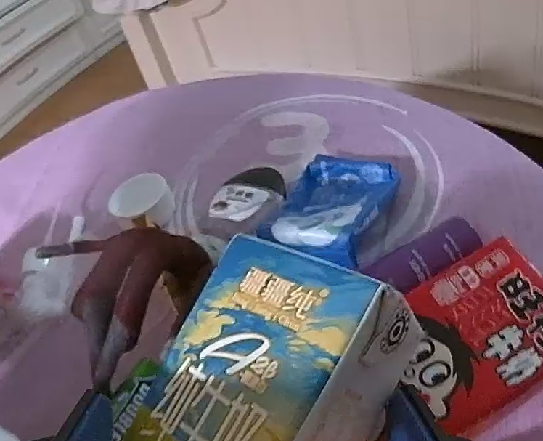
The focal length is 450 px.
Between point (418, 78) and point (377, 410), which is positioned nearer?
point (377, 410)

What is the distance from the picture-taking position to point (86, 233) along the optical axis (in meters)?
0.258

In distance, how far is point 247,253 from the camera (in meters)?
0.118

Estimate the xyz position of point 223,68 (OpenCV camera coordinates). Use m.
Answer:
(-0.124, -0.412, 1.161)

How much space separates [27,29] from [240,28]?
143.5cm

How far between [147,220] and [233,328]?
0.482 feet

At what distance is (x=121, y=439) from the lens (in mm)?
106

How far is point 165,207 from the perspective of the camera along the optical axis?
0.245 m

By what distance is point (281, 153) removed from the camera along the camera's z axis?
26.3 cm

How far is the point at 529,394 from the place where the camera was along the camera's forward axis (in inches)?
4.85

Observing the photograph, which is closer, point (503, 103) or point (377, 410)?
point (377, 410)

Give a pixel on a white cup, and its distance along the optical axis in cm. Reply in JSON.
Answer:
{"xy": [139, 197], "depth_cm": 24.8}

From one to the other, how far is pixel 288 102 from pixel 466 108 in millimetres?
763

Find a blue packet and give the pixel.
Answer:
[335,208]

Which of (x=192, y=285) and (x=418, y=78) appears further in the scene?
(x=418, y=78)

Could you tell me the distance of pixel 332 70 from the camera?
102.0cm

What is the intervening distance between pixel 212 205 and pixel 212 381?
13.6 centimetres

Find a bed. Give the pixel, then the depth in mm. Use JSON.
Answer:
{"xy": [494, 5], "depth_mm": 709}

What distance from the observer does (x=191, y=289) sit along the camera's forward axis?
167mm

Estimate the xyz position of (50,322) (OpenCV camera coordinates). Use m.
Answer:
(-0.118, 0.052, 0.215)
